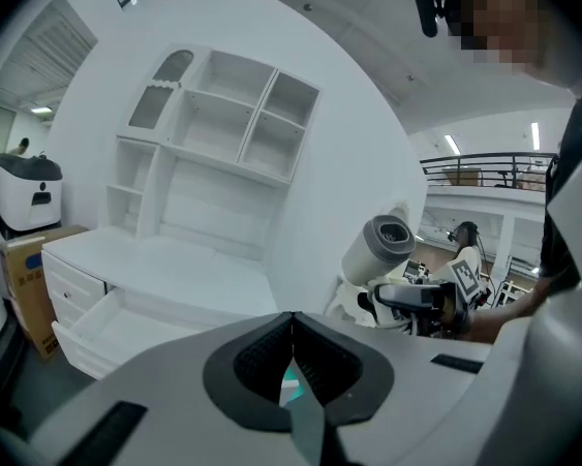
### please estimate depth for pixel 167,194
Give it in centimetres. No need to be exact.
80 centimetres

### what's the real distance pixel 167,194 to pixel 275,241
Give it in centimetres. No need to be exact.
73 centimetres

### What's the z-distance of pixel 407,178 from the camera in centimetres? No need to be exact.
137 centimetres

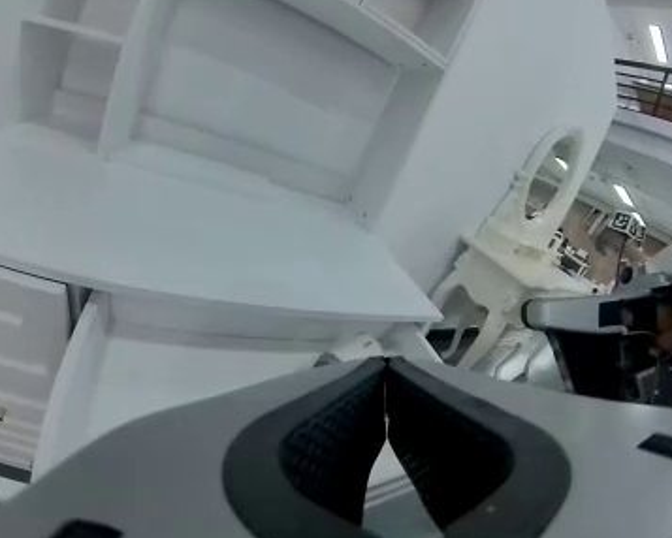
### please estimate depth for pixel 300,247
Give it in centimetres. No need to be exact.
58 centimetres

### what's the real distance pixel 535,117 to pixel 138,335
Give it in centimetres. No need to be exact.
162 centimetres

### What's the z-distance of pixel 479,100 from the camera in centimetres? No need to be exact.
89 centimetres

